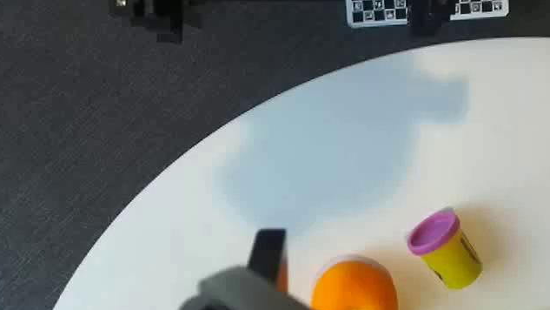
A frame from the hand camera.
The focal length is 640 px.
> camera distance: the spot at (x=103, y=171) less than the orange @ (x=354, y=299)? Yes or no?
no
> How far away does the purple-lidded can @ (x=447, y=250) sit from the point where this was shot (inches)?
The distance from the camera to the purple-lidded can @ (x=447, y=250) is 20.5 inches.
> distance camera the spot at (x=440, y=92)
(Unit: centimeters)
The z-distance from the camera to the spot at (x=440, y=92) is 54.6 centimeters.
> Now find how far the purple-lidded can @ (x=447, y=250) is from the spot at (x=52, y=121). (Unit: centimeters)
The real-world distance between the spot at (x=52, y=121) and the purple-lidded can @ (x=447, y=250) is approximately 114.2 centimeters.
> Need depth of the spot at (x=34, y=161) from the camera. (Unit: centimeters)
Measured from the camera, the spot at (x=34, y=161) is 148.4 centimeters away.
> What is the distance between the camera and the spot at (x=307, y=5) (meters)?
The spot at (x=307, y=5) appears at a camera distance of 1.331 meters.
